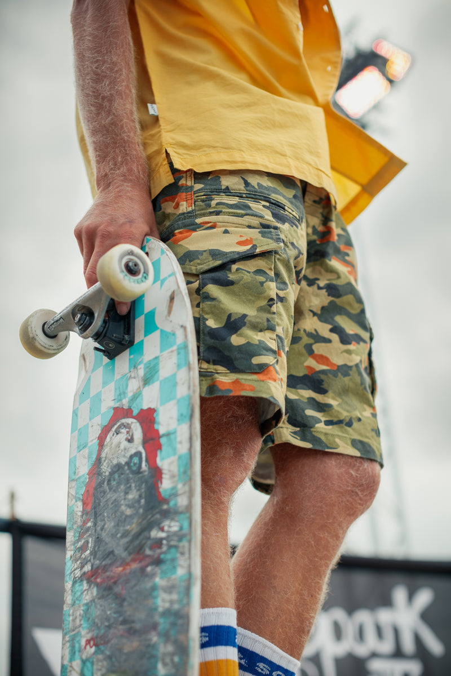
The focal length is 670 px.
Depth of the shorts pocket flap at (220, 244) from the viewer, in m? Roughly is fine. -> 0.82m
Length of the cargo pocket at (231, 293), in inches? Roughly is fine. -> 7in
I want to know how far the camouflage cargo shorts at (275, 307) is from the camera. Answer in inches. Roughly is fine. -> 32in
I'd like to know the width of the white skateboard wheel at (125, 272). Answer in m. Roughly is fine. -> 0.06m
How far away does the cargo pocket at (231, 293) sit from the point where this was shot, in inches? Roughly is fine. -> 32in
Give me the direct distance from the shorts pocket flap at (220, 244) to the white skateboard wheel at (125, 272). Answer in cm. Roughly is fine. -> 14cm
